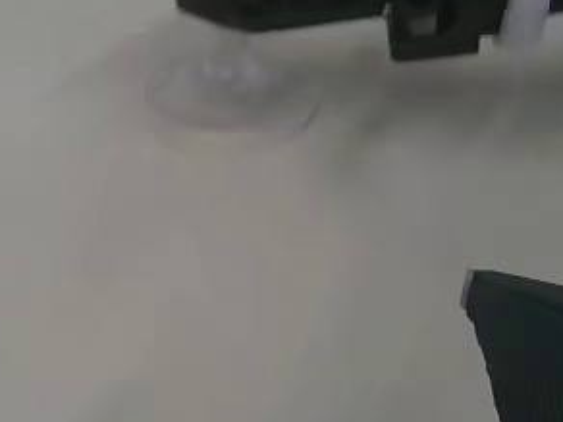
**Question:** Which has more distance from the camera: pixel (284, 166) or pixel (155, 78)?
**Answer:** Pixel (155, 78) is the farther one.

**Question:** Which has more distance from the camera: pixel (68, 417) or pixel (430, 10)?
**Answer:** Pixel (430, 10) is the farther one.

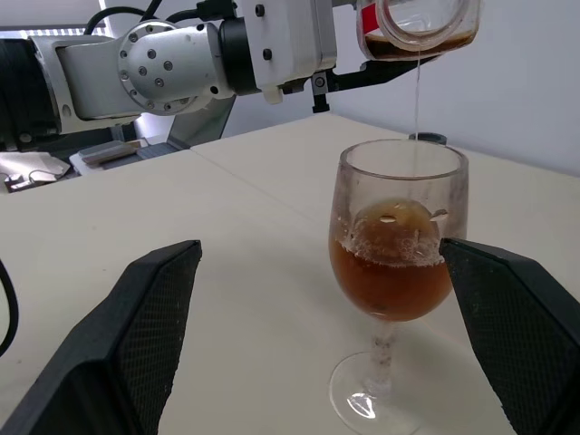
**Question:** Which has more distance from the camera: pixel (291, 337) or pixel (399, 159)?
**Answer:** Pixel (291, 337) is the farther one.

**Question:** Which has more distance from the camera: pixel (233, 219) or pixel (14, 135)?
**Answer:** Pixel (233, 219) is the farther one.

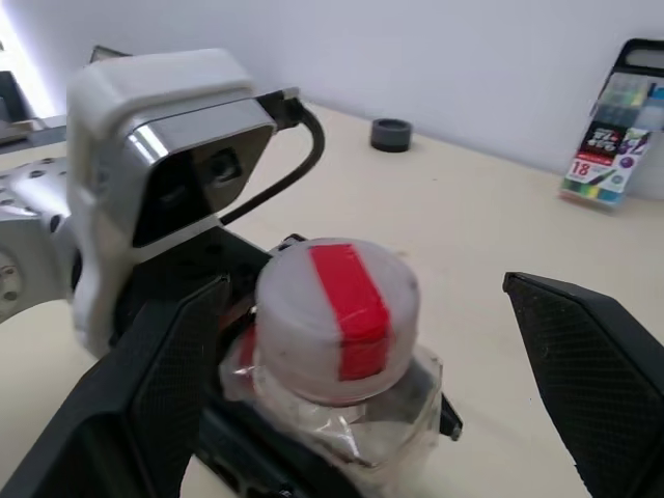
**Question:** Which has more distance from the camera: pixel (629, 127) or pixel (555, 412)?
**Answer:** Pixel (629, 127) is the farther one.

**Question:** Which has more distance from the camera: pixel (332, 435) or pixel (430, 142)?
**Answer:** Pixel (430, 142) is the farther one.

